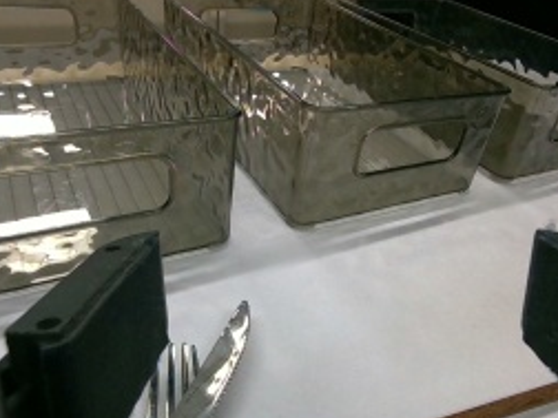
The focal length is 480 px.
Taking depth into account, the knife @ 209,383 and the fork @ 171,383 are 1.4 cm apart.
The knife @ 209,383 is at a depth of 18.3 cm.
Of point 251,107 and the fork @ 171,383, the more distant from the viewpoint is point 251,107.
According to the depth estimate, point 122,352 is 8.5 cm from the camera.
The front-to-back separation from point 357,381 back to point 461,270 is 6.9 cm.
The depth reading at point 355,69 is 46.2 cm.
